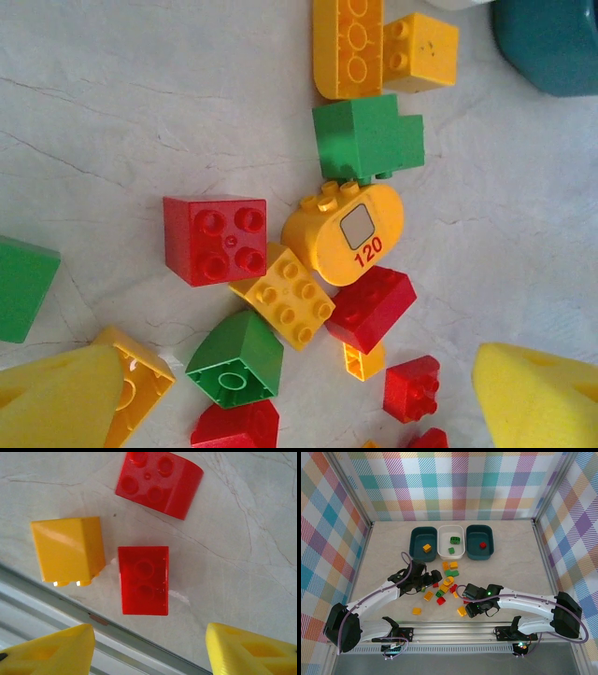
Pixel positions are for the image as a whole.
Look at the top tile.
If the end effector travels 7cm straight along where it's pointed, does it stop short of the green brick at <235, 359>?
No
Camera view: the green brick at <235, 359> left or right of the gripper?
Left
